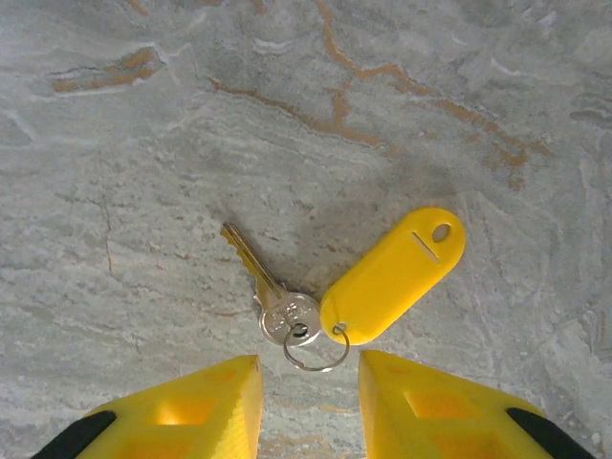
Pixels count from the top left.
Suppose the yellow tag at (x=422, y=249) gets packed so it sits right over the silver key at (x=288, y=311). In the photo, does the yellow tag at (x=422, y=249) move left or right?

Left

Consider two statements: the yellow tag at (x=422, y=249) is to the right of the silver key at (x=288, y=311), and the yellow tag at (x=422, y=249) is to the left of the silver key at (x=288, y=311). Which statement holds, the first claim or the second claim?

The first claim

